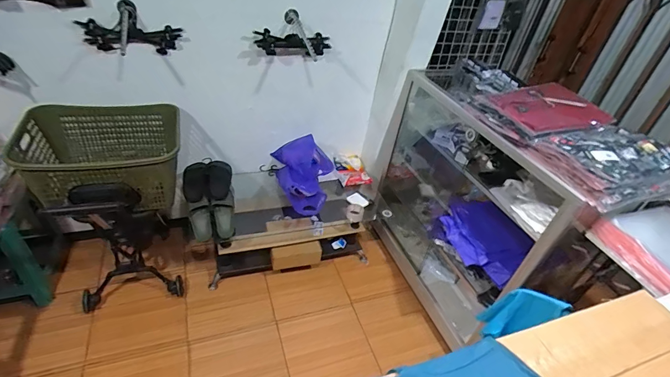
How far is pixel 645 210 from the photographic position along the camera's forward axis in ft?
4.035

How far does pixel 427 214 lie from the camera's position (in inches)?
79.75

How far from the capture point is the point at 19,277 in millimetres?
1550

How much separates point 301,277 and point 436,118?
1098 millimetres

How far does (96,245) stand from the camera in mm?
1901

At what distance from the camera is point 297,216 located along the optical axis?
205.3 cm

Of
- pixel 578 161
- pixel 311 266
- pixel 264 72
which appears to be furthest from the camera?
pixel 311 266

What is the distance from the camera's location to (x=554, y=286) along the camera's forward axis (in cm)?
148.7

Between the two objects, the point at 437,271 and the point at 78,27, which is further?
the point at 437,271

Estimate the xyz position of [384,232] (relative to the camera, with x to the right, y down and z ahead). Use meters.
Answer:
(0.302, 0.267, 2.196)

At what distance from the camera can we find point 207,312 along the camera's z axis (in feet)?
5.635

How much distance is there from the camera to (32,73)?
1.456 metres

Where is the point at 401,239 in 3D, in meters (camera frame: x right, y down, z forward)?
(0.393, 0.300, 2.125)

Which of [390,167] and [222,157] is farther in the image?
[390,167]

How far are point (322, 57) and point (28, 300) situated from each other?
1.725 m

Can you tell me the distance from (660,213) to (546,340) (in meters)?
0.881

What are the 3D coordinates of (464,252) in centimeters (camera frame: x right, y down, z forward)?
(52.5, 25.9, 147.2)

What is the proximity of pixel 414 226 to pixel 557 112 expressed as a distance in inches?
41.64

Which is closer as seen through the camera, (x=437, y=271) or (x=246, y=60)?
(x=246, y=60)

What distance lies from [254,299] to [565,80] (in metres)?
2.362

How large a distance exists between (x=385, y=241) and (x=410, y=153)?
0.577 meters

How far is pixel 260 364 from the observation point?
1569 millimetres

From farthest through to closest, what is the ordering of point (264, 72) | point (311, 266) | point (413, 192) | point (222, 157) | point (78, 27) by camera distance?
point (413, 192), point (311, 266), point (222, 157), point (264, 72), point (78, 27)
